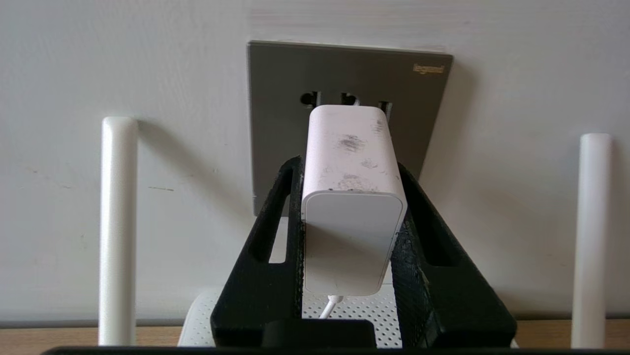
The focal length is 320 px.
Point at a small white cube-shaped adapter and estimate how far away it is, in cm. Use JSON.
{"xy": [353, 193], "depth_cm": 9.2}
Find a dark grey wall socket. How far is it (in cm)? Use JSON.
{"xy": [305, 75], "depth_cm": 13.6}
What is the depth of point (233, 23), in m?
0.132
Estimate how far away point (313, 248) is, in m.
0.106
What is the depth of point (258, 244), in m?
0.086
